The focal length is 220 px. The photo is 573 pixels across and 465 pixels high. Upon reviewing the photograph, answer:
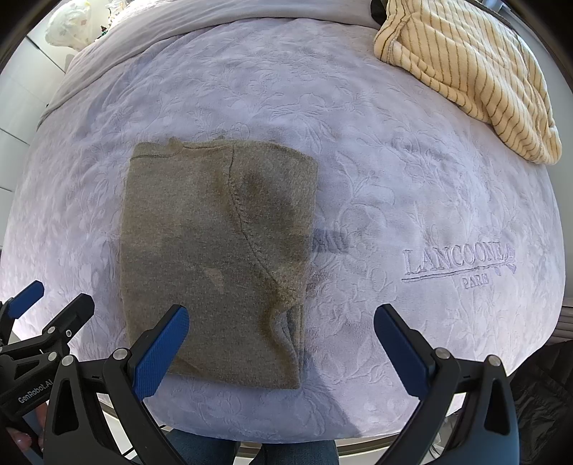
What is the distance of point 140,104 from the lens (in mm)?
287

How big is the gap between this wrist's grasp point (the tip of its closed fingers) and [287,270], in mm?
87

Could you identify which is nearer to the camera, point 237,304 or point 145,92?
point 237,304

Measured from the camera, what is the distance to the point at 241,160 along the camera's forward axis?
0.234m

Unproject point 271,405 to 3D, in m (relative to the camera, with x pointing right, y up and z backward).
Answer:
(-0.010, -0.190, -0.207)

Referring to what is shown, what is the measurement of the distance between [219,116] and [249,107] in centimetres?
4.6

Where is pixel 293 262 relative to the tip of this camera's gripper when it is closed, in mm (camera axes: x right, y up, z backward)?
(11, 19, -88)

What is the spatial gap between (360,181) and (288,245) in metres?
0.122

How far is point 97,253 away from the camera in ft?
0.842

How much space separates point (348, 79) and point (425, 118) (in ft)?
0.445

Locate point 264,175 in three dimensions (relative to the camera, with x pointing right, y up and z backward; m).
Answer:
(-0.017, 0.072, -0.223)

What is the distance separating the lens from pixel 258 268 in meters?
0.216

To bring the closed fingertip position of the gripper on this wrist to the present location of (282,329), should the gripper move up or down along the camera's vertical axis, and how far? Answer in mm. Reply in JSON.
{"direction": "down", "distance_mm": 49}

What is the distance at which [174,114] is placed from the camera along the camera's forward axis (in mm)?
286

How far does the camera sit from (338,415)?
19.7 centimetres

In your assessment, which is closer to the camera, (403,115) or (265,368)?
(265,368)

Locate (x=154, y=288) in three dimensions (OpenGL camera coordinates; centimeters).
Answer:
(-13.9, -4.9, -21.0)

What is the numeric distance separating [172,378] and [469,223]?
439 millimetres

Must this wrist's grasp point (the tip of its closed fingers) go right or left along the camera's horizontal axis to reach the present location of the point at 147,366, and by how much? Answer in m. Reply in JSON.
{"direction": "left", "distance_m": 0.051}

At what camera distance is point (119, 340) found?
230 millimetres

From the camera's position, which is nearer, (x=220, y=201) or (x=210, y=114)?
(x=220, y=201)

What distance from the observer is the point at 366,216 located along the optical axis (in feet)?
0.785

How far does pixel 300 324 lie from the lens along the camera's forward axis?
0.215 meters

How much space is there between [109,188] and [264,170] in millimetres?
271

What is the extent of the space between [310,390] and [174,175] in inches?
12.11
